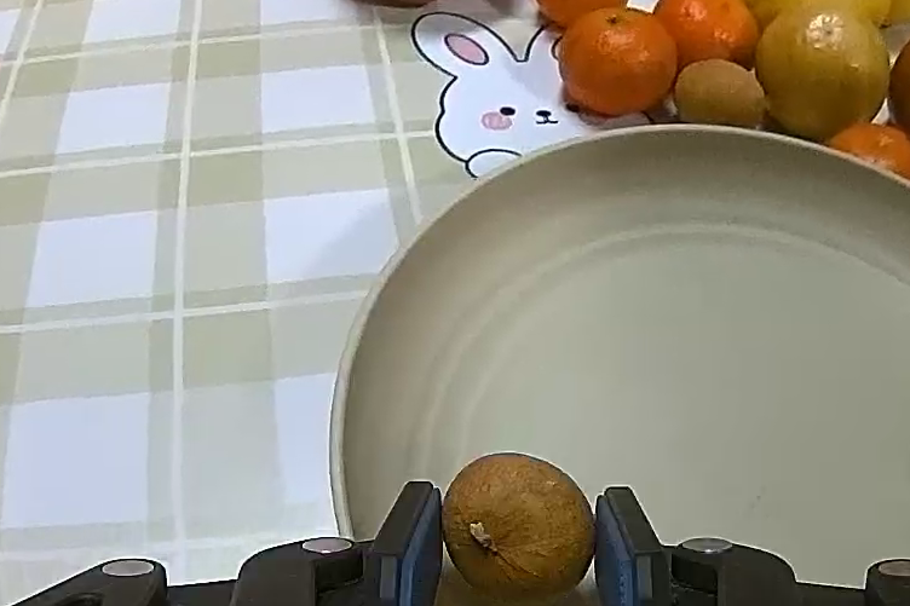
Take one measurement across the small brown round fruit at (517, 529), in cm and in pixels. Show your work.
Real span ≈ 2.6 cm
Edges: (517, 454), (517, 601)
Span in pixels = 601 − 454 = 147 px
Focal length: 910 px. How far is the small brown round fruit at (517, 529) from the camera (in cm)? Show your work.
Depth = focal length × real span / span in pixels = 910 × 2.6 / 147 = 16.1 cm
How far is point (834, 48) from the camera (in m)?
0.27
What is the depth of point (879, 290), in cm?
24.0
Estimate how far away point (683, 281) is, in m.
0.24
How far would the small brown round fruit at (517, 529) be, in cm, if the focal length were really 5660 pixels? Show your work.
Depth = focal length × real span / span in pixels = 5660 × 2.6 / 147 = 100.1 cm
